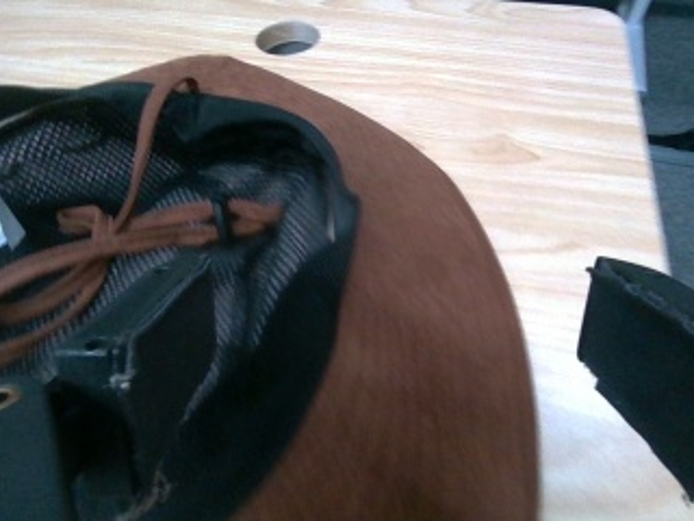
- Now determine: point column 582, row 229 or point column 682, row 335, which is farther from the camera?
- point column 582, row 229
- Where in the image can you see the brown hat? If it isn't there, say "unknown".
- column 402, row 370
